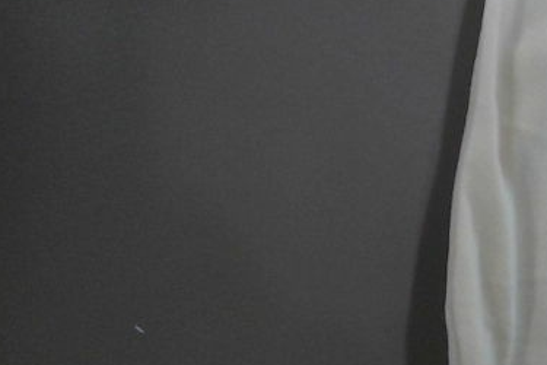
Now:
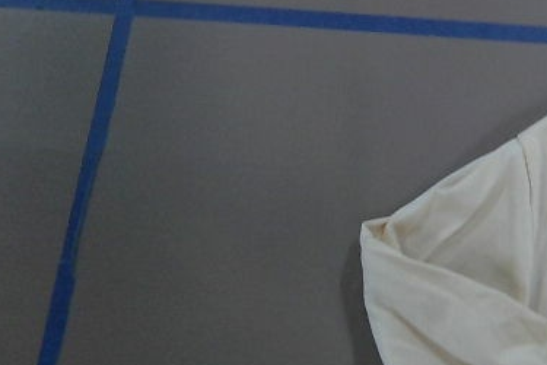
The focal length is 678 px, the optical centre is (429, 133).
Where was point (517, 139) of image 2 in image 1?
out of view
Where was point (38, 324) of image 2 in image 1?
out of view
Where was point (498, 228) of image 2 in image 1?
out of view
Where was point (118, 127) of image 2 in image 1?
out of view
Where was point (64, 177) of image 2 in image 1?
out of view
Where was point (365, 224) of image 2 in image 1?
out of view
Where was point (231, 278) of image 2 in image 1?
out of view
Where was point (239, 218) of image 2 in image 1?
out of view
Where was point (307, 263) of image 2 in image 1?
out of view
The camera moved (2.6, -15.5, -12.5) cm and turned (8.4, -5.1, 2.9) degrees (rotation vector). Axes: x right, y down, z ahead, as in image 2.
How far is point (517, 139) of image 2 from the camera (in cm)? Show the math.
In image 1: out of view, so can't triangulate
Estimated depth ≈ 33.5 cm
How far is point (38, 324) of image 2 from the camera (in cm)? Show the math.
In image 1: out of view, so can't triangulate
Estimated depth ≈ 32.7 cm
